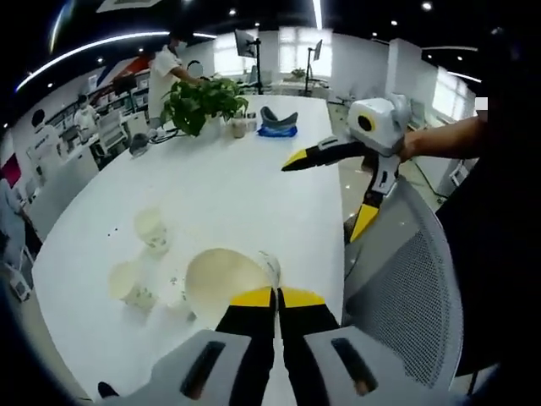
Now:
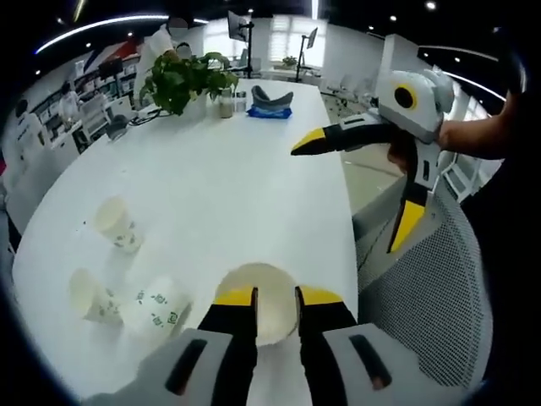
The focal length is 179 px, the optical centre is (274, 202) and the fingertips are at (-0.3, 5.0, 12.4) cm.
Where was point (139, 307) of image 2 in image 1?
[171, 296]
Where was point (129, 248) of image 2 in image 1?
[161, 248]
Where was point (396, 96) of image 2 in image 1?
[359, 122]
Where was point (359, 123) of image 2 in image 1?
[334, 143]
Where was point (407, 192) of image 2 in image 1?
[365, 197]
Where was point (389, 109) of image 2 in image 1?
[356, 131]
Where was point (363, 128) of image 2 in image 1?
[336, 147]
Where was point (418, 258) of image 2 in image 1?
[399, 258]
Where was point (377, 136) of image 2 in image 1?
[349, 152]
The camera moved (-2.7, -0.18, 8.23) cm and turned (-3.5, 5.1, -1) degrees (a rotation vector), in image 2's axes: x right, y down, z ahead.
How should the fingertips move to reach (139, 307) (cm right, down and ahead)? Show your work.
In image 1: (171, 296)
Lens distortion: too large to triangulate
Estimated depth ≈ 13.0 cm
Right of the camera ≈ -15.1 cm
Down from the camera ≈ 11.7 cm
Offset = (right, down, depth) - fingertips = (-15.1, 11.7, 13.0) - (-0.3, 5.0, 12.4) = (-14.8, 6.7, 0.6) cm
Between the fingers? no
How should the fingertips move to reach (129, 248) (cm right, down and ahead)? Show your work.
In image 1: (161, 248)
Lens distortion: too large to triangulate
Estimated depth ≈ 22.2 cm
Right of the camera ≈ -24.6 cm
Down from the camera ≈ 7.8 cm
Offset = (right, down, depth) - fingertips = (-24.6, 7.8, 22.2) - (-0.3, 5.0, 12.4) = (-24.3, 2.8, 9.8) cm
Between the fingers? no
